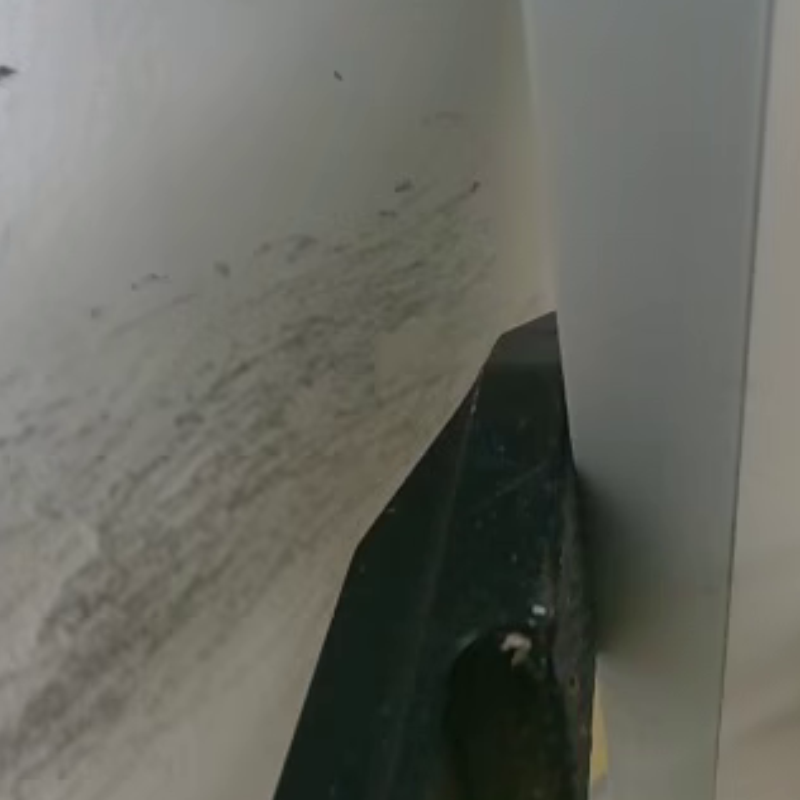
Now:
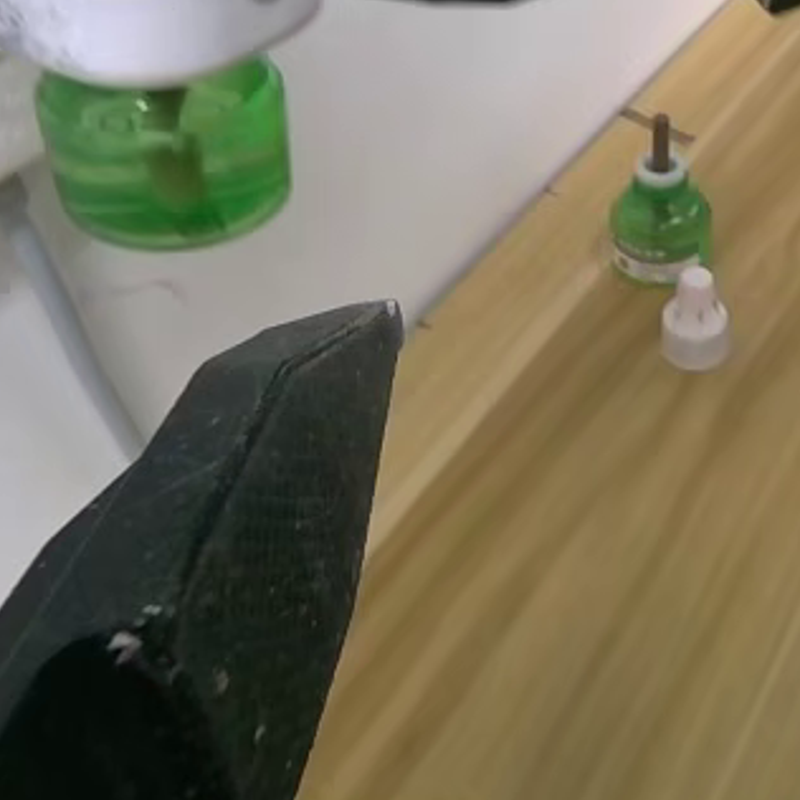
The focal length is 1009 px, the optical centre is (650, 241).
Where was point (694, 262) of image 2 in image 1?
out of view
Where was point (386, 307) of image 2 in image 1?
moved
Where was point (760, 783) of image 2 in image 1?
out of view
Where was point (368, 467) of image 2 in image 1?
on the gripper
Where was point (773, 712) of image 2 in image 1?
out of view
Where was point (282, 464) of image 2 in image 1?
on the gripper
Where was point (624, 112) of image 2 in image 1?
hidden
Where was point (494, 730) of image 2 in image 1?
out of view
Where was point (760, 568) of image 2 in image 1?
out of view
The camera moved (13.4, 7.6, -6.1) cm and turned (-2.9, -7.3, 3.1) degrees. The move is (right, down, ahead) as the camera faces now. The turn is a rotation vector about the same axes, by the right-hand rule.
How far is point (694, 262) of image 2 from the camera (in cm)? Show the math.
Same point in image 1: out of view, so can't triangulate
Depth ≈ 43.1 cm
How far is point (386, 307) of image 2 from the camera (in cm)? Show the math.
Same point in image 1: it moved, so can't triangulate
Depth ≈ 9.6 cm
